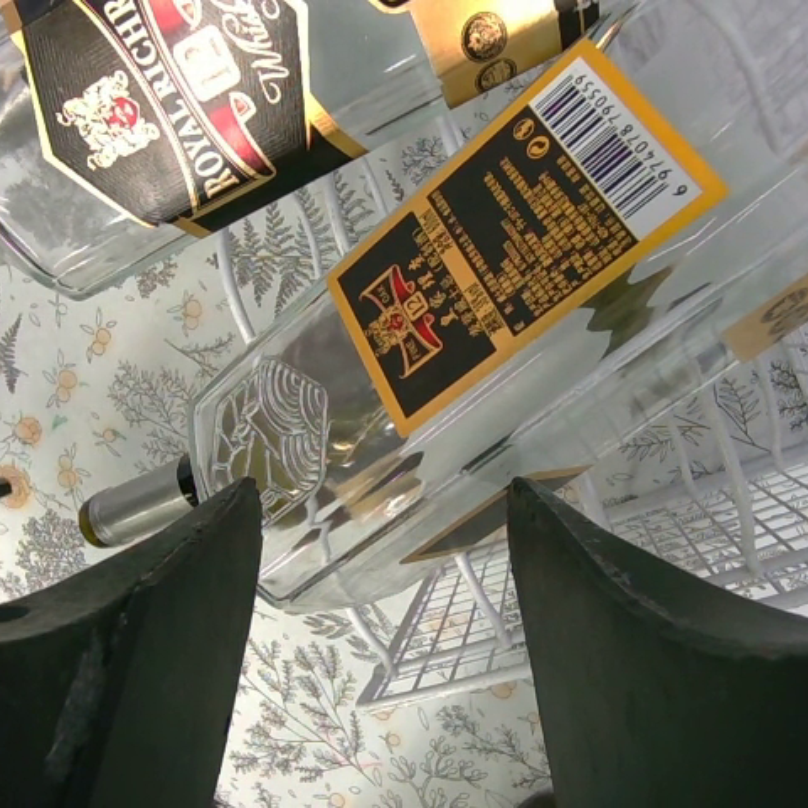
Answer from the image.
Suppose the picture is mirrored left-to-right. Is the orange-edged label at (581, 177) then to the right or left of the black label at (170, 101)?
left
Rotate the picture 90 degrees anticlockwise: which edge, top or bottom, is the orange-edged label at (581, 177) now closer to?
top
